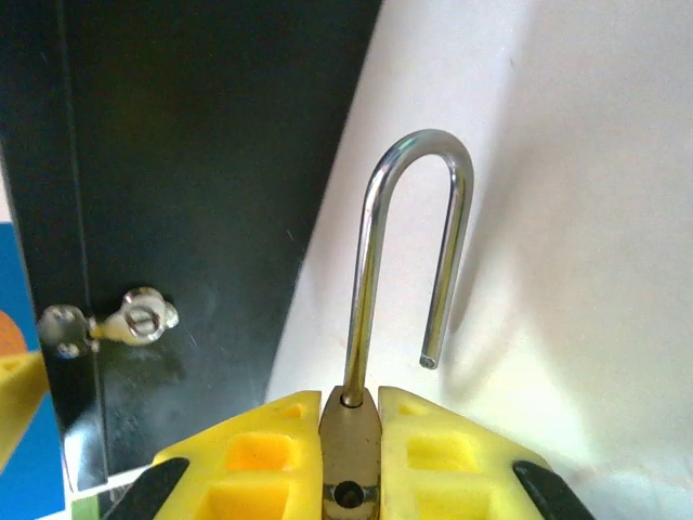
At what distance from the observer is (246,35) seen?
0.102 metres

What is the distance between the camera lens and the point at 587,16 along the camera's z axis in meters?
0.065

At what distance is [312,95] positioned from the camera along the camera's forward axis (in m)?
0.120

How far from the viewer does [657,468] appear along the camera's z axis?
0.202ft

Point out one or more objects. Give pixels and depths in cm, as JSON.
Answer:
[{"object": "padlock", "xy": [349, 455], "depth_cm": 7.5}, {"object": "shackle", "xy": [365, 283], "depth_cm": 7.5}]

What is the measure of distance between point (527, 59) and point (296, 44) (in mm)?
60

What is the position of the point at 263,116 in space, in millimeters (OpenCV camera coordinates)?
(-22, -40, 117)

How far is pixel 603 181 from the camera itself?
0.065 metres

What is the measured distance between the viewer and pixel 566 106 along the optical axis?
0.069 meters

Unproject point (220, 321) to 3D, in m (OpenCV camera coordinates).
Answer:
(-0.047, 0.023, 0.161)

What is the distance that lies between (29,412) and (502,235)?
221 millimetres

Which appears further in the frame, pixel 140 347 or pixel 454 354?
pixel 140 347

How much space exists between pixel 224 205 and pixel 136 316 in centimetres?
4.7

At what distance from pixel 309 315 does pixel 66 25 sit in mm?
110

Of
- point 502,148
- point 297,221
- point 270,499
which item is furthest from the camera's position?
point 297,221

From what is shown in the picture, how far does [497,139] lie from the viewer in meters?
0.081

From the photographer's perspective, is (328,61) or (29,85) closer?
(29,85)

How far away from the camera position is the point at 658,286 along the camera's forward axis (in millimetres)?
59
